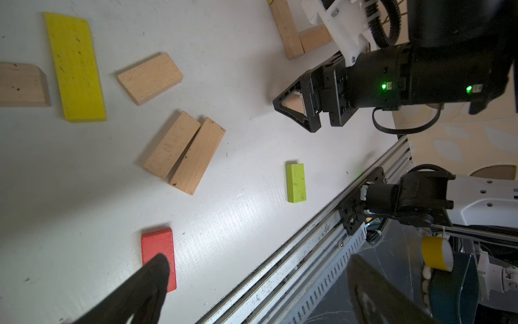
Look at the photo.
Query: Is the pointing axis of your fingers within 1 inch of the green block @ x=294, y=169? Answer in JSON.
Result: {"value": false}
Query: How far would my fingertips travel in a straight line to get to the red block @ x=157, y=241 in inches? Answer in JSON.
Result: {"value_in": 5.6}
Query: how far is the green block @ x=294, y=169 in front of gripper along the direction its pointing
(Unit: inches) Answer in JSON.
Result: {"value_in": 7.7}
